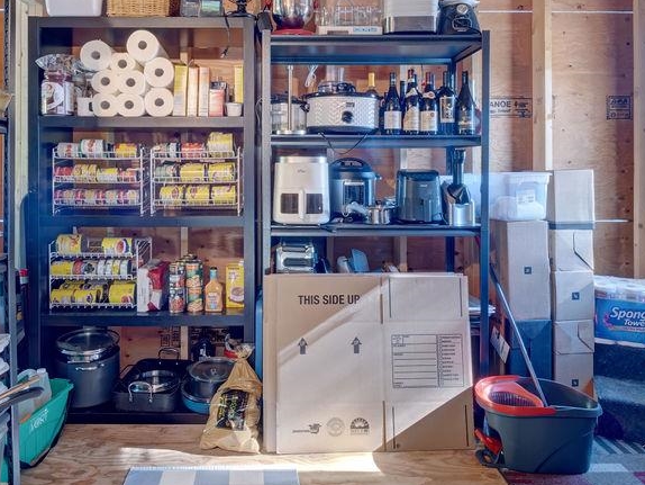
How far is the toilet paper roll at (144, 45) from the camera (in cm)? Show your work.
Edges: (134, 30), (151, 61)
True size ≈ 16.2 cm
Size in the image = √((151 − 134)² + (61 − 30)²) = 35 px
Focal length ≈ 460 px
Depth = focal length × true size ÷ size in the image = 460 × 16.2 ÷ 35 = 212.9 cm
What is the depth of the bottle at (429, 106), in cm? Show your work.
Edges: (429, 72), (429, 133)
True size ≈ 28.3 cm
Size in the image = 133 − 72 = 61 px
Depth = focal length × true size ÷ size in the image = 460 × 28.3 ÷ 61 = 213.4 cm
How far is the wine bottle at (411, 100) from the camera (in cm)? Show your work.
Edges: (413, 68), (410, 132)
True size ≈ 29.8 cm
Size in the image = √((413 − 410)² + (132 − 68)²) = 64 px
Depth = focal length × true size ÷ size in the image = 460 × 29.8 ÷ 64 = 214.2 cm
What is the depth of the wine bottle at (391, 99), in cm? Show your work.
Edges: (391, 72), (391, 133)
True size ≈ 28.3 cm
Size in the image = 133 − 72 = 61 px
Depth = focal length × true size ÷ size in the image = 460 × 28.3 ÷ 61 = 213.4 cm
